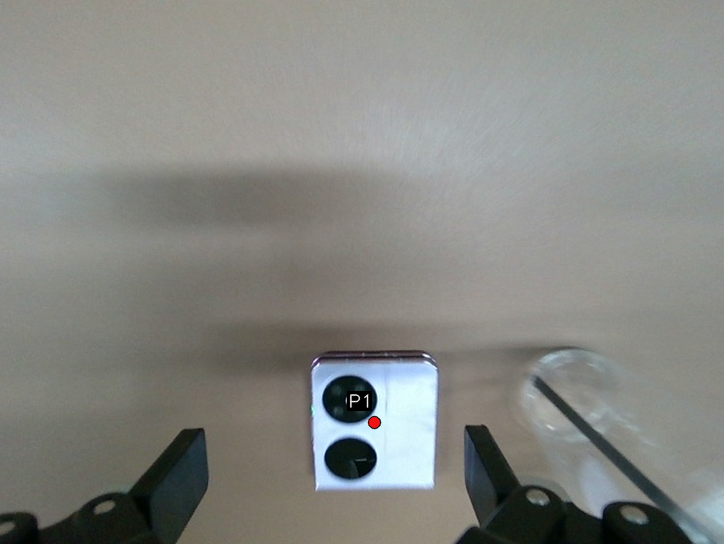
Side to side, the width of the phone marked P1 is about 7 centimetres.
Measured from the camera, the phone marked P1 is 26 centimetres away.
